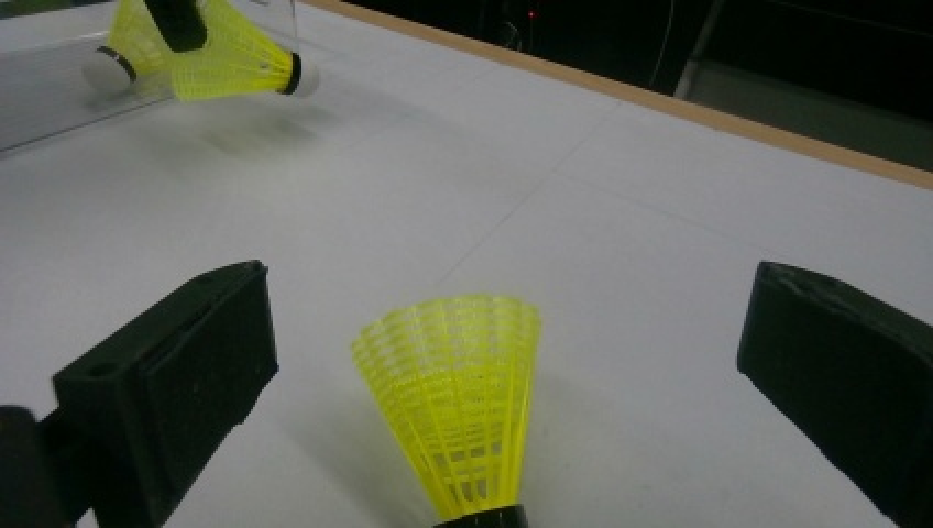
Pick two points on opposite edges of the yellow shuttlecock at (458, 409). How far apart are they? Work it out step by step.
Actual span ~ 4.3 cm
Edges: (379, 404), (526, 415)
Span in the image = sqrt((526 - 379)**2 + (415 - 404)**2) = 147 px
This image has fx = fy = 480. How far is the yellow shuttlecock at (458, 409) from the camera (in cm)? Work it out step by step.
Distance = focal length * actual span / span in the image = 480 * 4.3 / 147 = 14.0 cm
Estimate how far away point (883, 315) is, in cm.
7.1
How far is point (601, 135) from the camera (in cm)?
35.7
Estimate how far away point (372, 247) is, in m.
0.241
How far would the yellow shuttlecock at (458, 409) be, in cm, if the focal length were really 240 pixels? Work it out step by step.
Distance = focal length * actual span / span in the image = 240 * 4.3 / 147 = 7.0 cm
